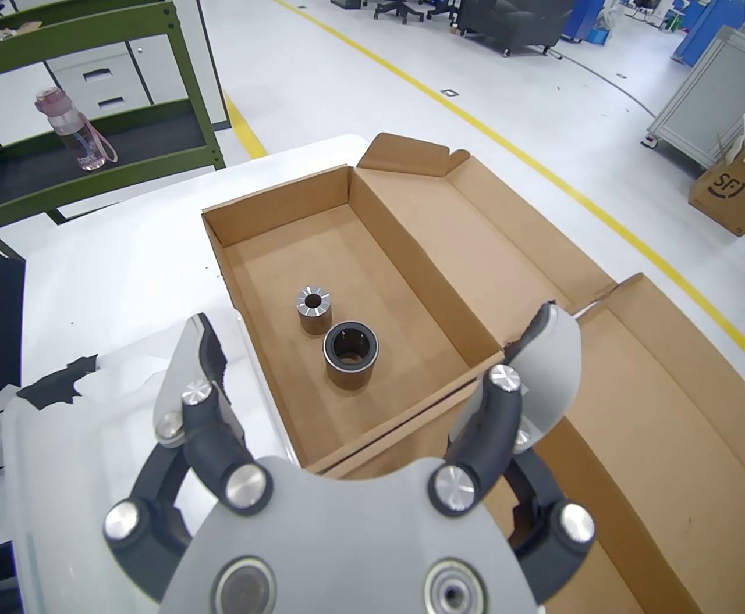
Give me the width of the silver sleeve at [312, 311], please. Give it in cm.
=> My estimate is 3 cm.
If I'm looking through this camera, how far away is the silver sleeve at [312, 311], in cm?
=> The silver sleeve at [312, 311] sits about 29 cm away.
